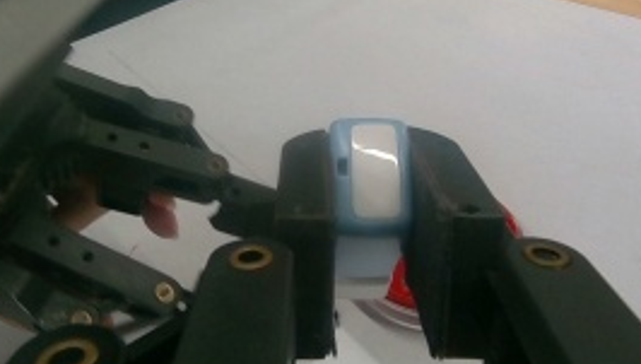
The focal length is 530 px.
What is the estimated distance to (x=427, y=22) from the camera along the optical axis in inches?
16.39

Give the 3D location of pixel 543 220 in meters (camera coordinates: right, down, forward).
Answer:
(0.109, 0.019, 0.258)

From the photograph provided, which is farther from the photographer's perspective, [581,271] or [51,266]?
[51,266]

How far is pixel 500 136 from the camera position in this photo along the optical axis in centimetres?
30.7

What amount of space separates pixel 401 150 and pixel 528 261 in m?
0.031

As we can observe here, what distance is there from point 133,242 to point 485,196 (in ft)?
0.792

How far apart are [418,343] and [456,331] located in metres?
0.148

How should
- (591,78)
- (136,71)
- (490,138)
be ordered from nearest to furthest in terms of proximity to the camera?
(490,138), (591,78), (136,71)

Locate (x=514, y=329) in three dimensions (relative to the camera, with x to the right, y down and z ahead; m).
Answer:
(0.025, 0.019, 0.070)

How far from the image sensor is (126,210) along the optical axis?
19.2 centimetres

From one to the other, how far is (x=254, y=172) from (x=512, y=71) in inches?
7.39

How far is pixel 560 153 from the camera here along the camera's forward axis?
28.9 cm

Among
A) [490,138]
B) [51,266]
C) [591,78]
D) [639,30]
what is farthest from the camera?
[639,30]

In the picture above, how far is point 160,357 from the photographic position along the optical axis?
66 mm

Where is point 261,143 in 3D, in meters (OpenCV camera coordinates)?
(-0.037, -0.025, 0.332)

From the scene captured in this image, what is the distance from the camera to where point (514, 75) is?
1.144 ft

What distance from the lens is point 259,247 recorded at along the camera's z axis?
2.87 inches

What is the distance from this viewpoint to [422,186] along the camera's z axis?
3.33 inches

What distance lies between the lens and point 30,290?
136 mm

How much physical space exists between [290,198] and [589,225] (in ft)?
0.713

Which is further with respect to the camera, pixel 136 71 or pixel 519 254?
pixel 136 71

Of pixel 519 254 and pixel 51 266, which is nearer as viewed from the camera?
pixel 519 254

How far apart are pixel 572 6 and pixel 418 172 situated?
0.392m
